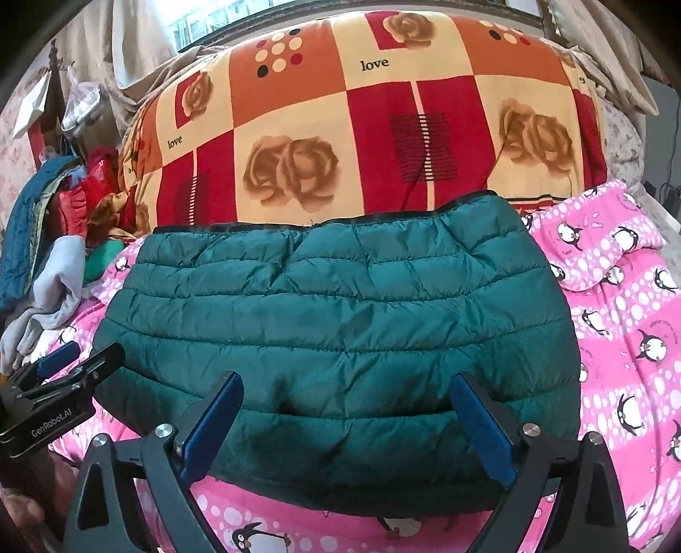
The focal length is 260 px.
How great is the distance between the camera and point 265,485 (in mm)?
122

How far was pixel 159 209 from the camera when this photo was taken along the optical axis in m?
0.534

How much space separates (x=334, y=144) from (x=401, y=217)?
286 millimetres

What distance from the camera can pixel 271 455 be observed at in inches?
4.89

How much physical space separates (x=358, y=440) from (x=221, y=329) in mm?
116

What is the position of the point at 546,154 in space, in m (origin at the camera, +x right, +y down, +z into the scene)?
(0.401, -0.290, 0.338)

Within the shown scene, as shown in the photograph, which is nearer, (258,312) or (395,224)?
(258,312)

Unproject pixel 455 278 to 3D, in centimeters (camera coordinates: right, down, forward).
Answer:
(8.6, -1.8, 18.8)

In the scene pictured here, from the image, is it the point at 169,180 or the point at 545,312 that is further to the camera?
the point at 169,180

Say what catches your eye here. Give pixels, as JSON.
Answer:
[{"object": "pink penguin pillow", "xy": [596, 238]}]

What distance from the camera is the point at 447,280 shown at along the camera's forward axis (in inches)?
7.41

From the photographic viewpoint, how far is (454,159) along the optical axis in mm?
387

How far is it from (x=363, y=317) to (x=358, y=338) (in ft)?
0.053

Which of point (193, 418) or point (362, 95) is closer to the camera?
point (193, 418)

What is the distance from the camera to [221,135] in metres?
0.460

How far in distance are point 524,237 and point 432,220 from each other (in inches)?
3.49

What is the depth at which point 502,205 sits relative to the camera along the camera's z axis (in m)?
0.200

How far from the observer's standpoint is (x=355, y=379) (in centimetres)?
14.3
